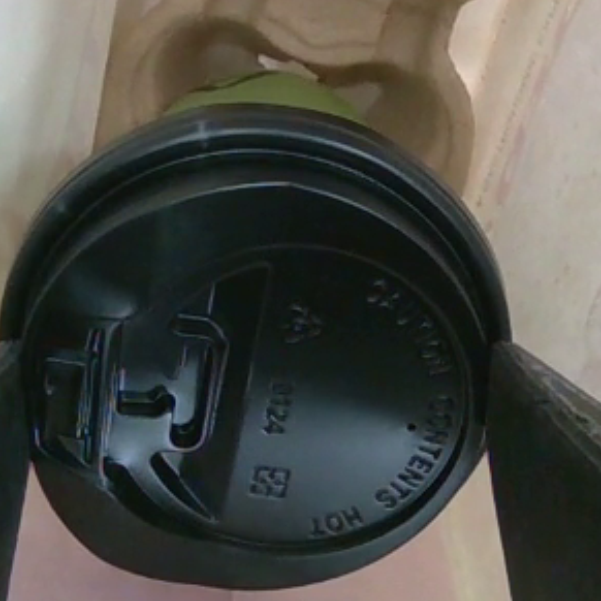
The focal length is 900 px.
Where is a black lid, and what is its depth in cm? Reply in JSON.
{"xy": [252, 306], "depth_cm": 13.8}
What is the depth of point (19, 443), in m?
0.131
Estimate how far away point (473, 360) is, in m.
0.143
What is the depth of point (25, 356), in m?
0.138
